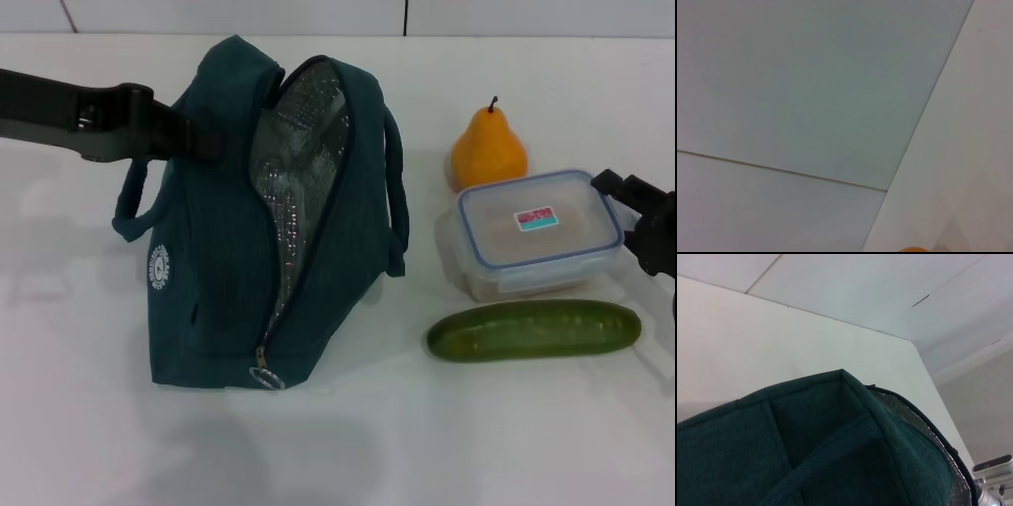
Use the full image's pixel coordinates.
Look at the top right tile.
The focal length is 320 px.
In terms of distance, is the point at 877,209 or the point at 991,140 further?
the point at 877,209

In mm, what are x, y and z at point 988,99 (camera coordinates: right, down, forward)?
(120, -24, 274)

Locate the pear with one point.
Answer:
[914,249]

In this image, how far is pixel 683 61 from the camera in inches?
14.96

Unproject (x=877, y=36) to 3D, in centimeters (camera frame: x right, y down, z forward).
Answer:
(3.3, -10.5, 37.0)

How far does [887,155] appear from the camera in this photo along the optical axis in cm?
45.4

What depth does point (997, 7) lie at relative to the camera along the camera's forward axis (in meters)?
0.296

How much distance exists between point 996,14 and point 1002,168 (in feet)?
0.492

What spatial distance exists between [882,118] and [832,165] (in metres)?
0.102

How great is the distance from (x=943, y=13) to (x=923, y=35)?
0.102ft

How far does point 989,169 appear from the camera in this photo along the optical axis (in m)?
0.249

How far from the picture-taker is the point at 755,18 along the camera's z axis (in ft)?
1.176

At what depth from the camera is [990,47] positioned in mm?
292

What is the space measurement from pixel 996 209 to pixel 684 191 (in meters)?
0.425

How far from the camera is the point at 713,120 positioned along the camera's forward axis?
1.375 feet

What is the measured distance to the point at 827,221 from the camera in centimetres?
52.2

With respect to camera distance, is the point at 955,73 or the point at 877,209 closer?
the point at 955,73

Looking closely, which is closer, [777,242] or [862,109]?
[862,109]
